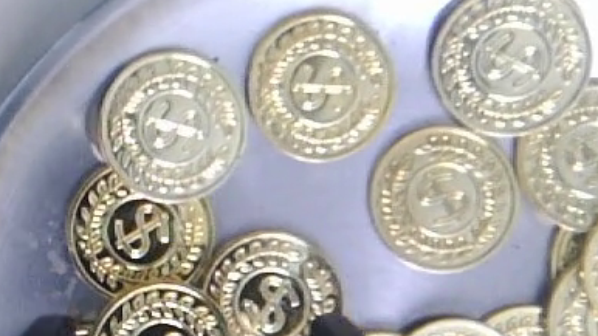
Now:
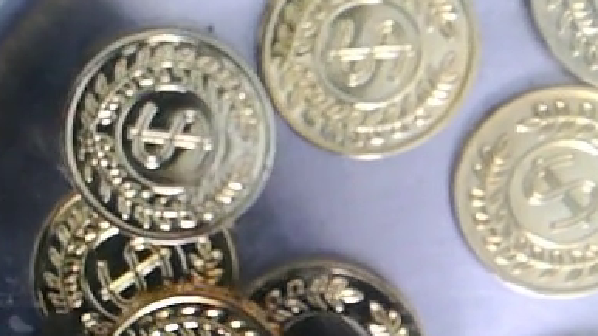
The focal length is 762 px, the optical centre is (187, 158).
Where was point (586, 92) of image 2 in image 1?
[463, 131]
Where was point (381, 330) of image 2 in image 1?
[314, 282]
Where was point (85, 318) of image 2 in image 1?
[104, 260]
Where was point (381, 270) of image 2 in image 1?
[316, 241]
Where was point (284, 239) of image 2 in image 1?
[249, 211]
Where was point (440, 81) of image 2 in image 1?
[367, 113]
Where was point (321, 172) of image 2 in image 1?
[281, 168]
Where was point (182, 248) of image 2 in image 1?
[179, 210]
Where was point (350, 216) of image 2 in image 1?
[299, 200]
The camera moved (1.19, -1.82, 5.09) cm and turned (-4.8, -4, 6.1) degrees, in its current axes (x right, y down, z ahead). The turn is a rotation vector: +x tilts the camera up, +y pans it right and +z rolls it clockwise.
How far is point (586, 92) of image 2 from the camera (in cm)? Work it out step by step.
Same point in image 1: (463, 131)
Lens distortion: small
Corrected for the turn = (463, 131) rotated by (4.8, 4, -6.1) degrees = (519, 32)
Parallax in x = 519 - 586 = -67 px
Pixels from centre = 519 - 187 = 332 px
Depth = (focal length * move right - pixels from centre * move ahead) / parallax = (762 * 1.19 - 332 * 5.09) / (-67) = (906.78 - 1689.88) / (-67) = -783.1 / (-67) = 11.7 cm
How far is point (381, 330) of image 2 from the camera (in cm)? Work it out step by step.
Same point in image 1: (314, 282)
Lens distortion: small
Corrected for the turn = (314, 282) rotated by (4.8, 4, -6.1) degrees = (377, 202)
Parallax in y = 202 - 330 = -128 px
Pixels from centre = 202 - 158 = 44 px
Depth = (focal length * move down - pixels from centre * move ahead) / parallax = (762 * (-1.82) - 44 * 5.09) / (-128) = (-1386.84 - 223.96) / (-128) = -1610.8 / (-128) = 12.6 cm
